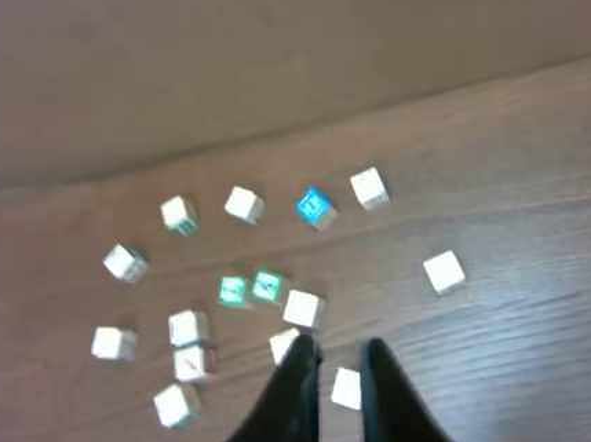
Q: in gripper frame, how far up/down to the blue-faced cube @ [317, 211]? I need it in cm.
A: It's 15.0 centimetres down in the gripper's frame.
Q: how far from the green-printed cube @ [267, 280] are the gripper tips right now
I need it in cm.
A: Something like 40.1 centimetres.
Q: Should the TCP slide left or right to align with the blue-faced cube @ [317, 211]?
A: Left, I think.
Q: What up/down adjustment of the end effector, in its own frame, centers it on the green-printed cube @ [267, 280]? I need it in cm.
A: The gripper should go 21.1 centimetres down.
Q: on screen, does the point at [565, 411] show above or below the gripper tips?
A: In the picture, the point at [565, 411] is below the gripper tips.
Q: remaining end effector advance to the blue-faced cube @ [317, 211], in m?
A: The blue-faced cube @ [317, 211] is 0.373 metres ahead.
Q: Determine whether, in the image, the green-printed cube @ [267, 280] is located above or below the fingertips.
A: The green-printed cube @ [267, 280] appears above the fingertips in the image.
